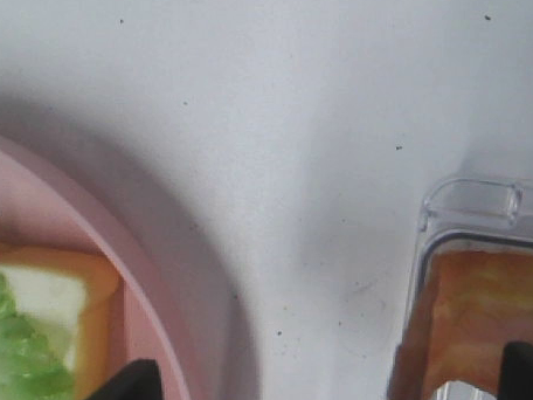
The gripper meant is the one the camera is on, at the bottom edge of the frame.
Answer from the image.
Please say if the pink plate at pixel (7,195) is on the left or right of the tool.
Answer:
Left, judging by the image.
How far ahead along the tool axis is the pink plate from the TCP (centimeters)?
Answer:
8.9cm ahead.
wrist view, fingers at the pink plate, up or down?
Answer:
Up, in the camera frame.
